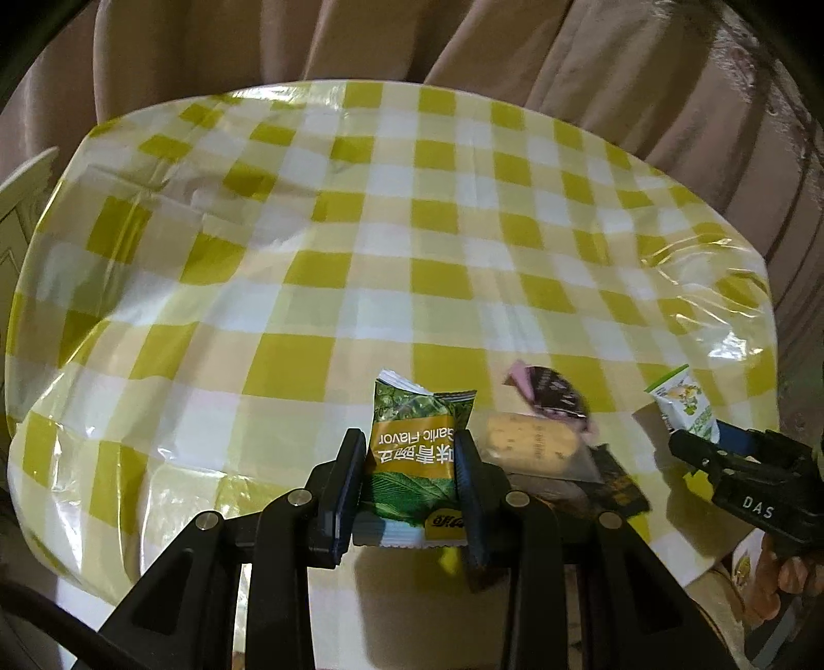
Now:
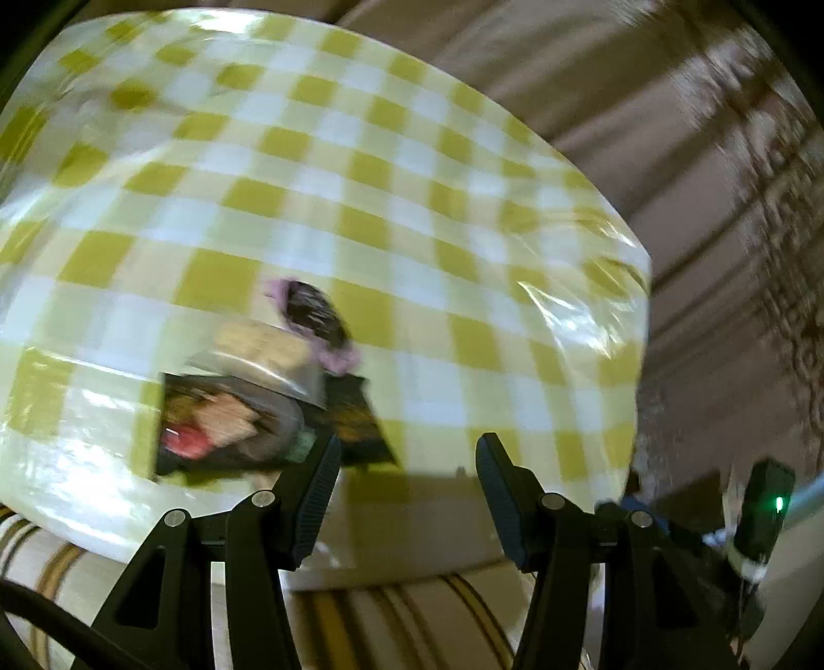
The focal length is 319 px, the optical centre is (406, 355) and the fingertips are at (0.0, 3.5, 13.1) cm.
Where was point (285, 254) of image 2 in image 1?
[500, 337]
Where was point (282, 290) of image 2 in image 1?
[527, 378]
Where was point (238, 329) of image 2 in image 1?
[506, 426]
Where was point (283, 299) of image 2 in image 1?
[530, 386]
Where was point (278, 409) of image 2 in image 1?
[566, 494]
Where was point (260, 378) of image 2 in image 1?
[541, 470]
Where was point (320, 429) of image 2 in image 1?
[603, 501]
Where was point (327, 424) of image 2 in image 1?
[605, 495]
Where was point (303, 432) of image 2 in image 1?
[592, 508]
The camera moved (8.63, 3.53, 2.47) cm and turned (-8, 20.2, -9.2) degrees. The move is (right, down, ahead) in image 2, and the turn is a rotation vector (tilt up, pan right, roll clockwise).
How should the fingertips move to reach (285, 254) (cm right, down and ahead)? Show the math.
Same point in image 1: (500, 337)
Lens distortion: too large to triangulate
Depth by eye ≈ 23.0 cm
Right of the camera ≈ -9.6 cm
Down from the camera ≈ -8.0 cm
Offset = (right, down, depth) - fingertips = (-9.6, -8.0, 23.0) - (0.0, 3.5, 13.1) = (-9.6, -11.5, 9.9) cm
Would the fingertips close on that exact spot? no
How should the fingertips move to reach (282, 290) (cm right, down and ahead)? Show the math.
Same point in image 1: (527, 378)
Lens distortion: too large to triangulate
Depth by eye ≈ 19.5 cm
Right of the camera ≈ -8.1 cm
Down from the camera ≈ -4.2 cm
Offset = (right, down, depth) - fingertips = (-8.1, -4.2, 19.5) - (0.0, 3.5, 13.1) = (-8.1, -7.7, 6.4) cm
Would the fingertips close on that exact spot? no
